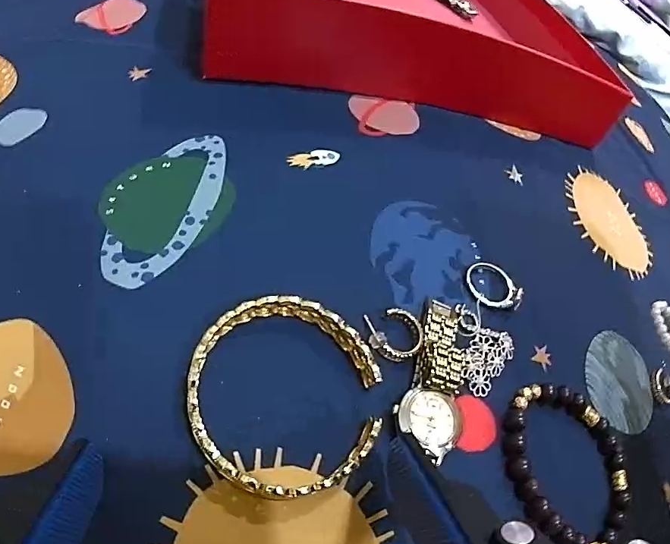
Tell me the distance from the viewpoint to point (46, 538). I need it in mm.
64 millimeters.

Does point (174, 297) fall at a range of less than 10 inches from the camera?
Yes.

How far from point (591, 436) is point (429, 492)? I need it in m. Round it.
0.10 meters.

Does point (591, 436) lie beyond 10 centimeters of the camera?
Yes.

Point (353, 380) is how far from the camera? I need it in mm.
139 millimeters.

